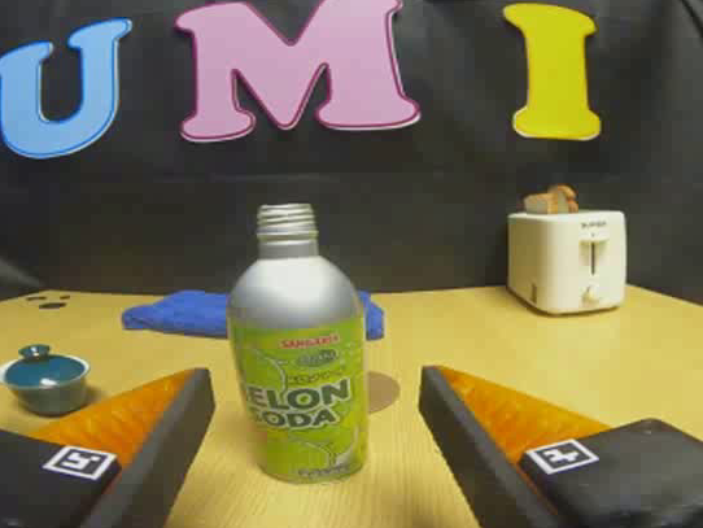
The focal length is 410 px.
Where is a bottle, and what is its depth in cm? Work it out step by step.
Position in the image: (293, 302)
Edge pixels: (232, 347), (363, 340)
Size in the image = sqrt((363 - 232)**2 + (347 - 340)**2) = 131 px
Actual size ~ 6.4 cm
Depth = focal length * actual size / size in the image = 410 * 6.4 / 131 = 20.0 cm
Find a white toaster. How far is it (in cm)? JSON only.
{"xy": [564, 276], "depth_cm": 50.2}
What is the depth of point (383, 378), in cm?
36.8
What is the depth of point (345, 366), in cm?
19.1
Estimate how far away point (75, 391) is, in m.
0.275
